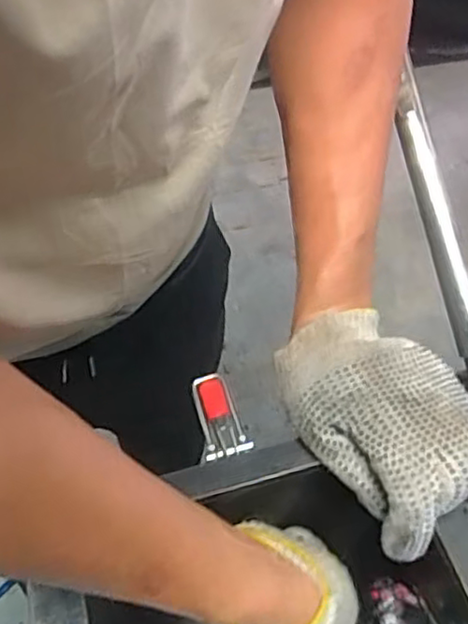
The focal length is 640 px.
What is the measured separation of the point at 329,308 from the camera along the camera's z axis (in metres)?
0.426

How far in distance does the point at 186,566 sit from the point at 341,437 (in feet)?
0.387

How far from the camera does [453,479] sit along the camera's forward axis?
36.4cm

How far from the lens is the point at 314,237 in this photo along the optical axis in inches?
16.79

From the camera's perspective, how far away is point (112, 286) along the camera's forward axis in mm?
360

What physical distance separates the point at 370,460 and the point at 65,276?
7.98 inches

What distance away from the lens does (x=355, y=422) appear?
383 mm

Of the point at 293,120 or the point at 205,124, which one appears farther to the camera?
the point at 293,120

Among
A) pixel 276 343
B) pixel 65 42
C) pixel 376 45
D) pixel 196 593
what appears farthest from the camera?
pixel 276 343

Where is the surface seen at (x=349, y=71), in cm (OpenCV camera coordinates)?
(7.2, -15.0, 38.9)

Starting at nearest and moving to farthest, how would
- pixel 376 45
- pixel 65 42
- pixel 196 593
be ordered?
pixel 65 42 → pixel 196 593 → pixel 376 45

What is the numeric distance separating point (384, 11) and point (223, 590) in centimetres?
34.7

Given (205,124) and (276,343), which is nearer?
(205,124)

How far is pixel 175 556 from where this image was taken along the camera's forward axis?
34.2cm

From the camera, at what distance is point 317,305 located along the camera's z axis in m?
0.427

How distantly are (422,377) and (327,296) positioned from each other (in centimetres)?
7.9

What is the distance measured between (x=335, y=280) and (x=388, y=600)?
226mm

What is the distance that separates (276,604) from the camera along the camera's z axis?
38.1 centimetres

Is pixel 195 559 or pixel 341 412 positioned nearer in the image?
pixel 195 559

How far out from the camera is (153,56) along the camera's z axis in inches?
9.27

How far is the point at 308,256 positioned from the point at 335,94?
0.351ft

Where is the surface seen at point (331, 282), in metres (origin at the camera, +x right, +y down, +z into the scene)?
(0.065, -0.020, 0.424)

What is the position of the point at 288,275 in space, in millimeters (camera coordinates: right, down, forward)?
(152, -103, 1781)
